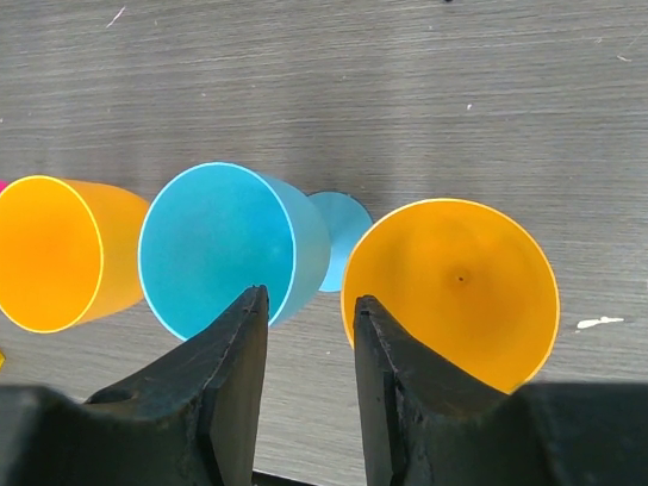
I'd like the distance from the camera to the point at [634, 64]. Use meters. 0.321 meters
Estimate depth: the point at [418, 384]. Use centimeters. 8.0 centimeters
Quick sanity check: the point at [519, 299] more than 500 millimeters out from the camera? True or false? false
